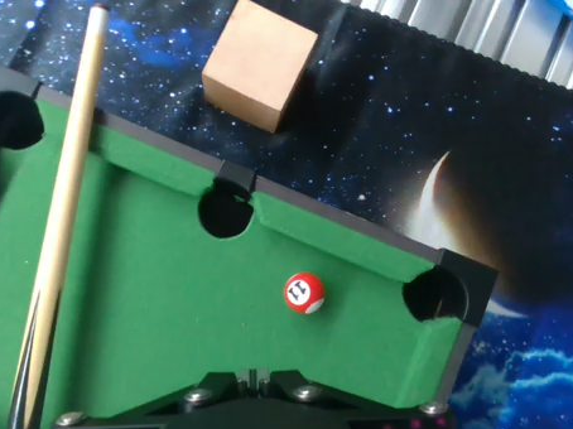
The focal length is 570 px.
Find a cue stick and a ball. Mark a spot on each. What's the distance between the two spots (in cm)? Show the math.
Cue stick: at (51, 271), depth ≈ 32.7 cm
Ball: at (303, 285), depth ≈ 34.0 cm
Offset in the image plane ≈ 14.6 cm
Depth offset = 34.0 - 32.7 = 1.3 cm
Total distance = sqrt(offset in the image plane^2 + depth offset^2) = sqrt(14.6^2 + 1.3^2) = 14.7 cm
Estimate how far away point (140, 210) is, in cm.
36.2
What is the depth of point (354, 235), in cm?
35.1
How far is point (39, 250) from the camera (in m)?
0.356
